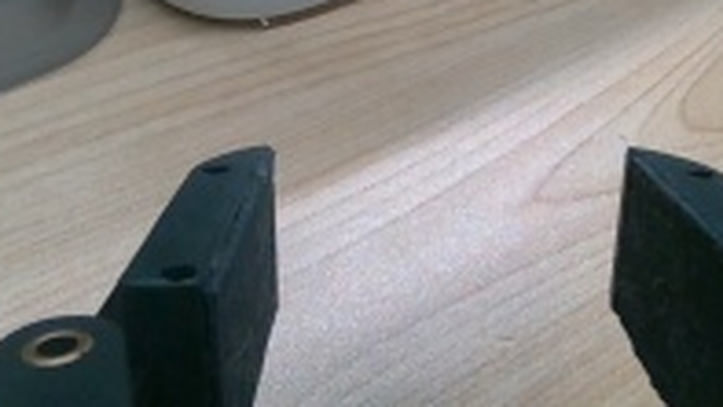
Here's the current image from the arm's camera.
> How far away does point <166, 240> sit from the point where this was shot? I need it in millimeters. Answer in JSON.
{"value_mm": 80}
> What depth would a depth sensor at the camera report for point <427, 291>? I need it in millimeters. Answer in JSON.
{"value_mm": 145}
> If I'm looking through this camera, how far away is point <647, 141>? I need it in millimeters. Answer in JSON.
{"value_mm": 175}
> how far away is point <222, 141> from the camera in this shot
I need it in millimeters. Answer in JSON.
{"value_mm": 160}
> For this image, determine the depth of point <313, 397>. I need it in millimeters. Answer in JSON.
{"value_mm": 131}
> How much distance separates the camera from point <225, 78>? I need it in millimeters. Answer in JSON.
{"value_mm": 171}
